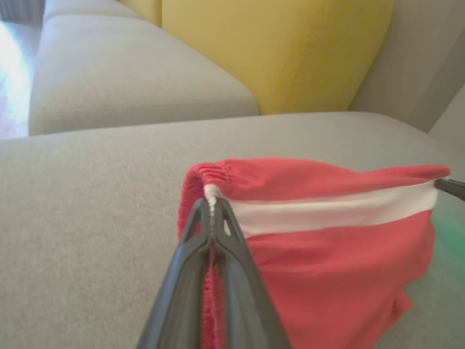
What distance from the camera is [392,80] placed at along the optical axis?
2.387ft

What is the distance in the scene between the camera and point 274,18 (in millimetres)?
652

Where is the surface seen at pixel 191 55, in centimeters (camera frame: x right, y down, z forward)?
(-14.2, -41.3, 82.5)

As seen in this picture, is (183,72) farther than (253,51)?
No

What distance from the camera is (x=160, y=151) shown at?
30.8 cm

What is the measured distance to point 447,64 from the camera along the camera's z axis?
0.635 meters

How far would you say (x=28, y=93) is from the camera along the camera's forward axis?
3.820ft

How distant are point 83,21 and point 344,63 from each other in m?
1.062

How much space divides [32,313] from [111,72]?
0.564 metres

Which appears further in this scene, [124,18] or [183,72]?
[124,18]

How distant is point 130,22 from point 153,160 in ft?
3.916

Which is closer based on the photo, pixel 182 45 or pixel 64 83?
pixel 64 83

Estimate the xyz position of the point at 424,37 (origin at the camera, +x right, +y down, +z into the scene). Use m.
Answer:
(0.495, -0.355, 0.641)

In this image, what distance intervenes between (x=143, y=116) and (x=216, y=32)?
55.4 centimetres

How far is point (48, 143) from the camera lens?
11.41 inches

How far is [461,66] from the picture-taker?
686mm

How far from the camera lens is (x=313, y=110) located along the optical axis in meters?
0.737
